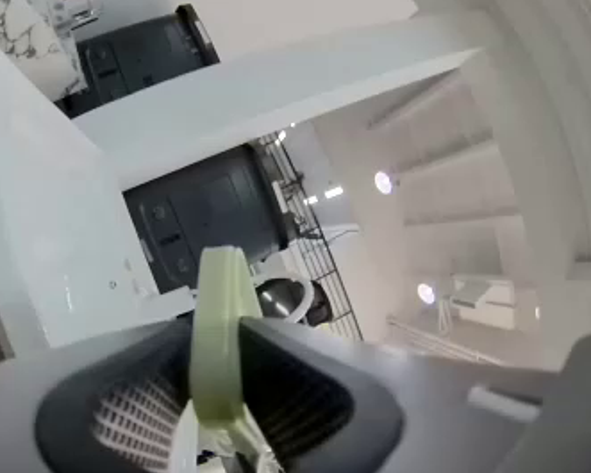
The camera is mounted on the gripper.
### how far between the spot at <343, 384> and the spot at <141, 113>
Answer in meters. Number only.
0.788

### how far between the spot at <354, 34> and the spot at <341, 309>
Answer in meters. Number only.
6.354

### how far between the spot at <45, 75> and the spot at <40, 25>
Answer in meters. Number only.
0.172

